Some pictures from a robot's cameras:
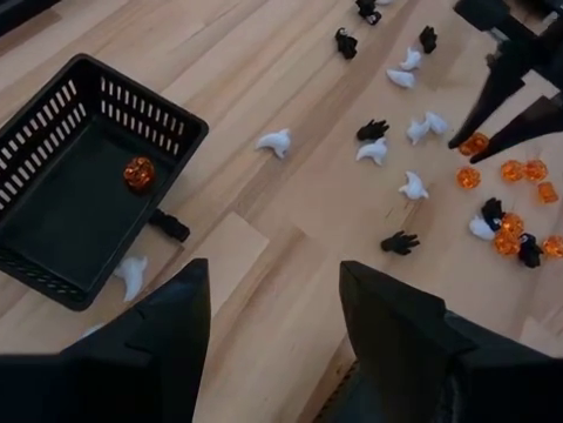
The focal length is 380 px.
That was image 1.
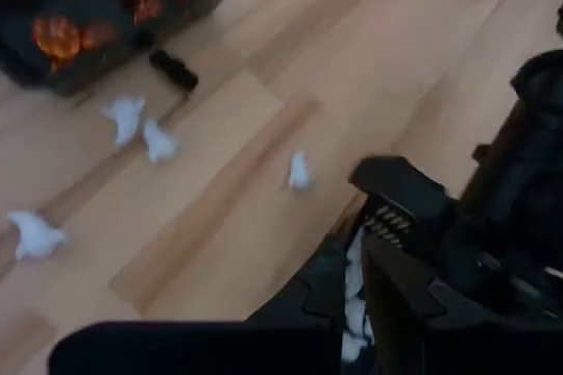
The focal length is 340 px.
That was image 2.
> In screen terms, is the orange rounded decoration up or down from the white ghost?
Up.
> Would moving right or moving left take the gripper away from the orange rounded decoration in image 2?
Right.
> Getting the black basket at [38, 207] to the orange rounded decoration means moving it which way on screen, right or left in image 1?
Right.
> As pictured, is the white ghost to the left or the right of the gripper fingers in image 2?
Left.
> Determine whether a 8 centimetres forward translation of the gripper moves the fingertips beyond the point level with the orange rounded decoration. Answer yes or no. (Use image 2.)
No.
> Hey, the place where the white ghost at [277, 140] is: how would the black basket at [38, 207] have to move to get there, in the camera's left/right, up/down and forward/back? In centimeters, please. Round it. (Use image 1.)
Right by 18 centimetres; up by 6 centimetres; forward by 6 centimetres.
